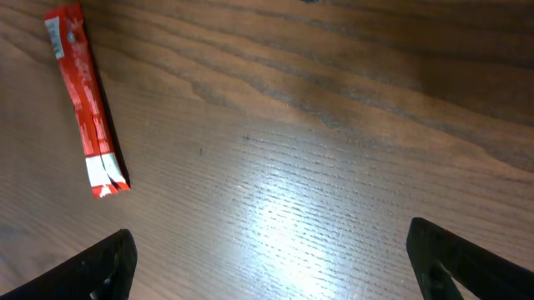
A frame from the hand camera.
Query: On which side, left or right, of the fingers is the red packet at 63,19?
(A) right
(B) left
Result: (B)
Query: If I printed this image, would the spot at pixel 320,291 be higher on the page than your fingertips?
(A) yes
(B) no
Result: (B)
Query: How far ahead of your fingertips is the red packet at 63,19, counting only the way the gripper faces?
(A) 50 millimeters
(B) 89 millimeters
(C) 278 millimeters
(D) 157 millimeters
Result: (D)
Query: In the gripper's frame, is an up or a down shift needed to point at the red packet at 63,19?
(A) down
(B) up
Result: (B)
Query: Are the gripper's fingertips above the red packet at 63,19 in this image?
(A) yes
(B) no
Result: (B)
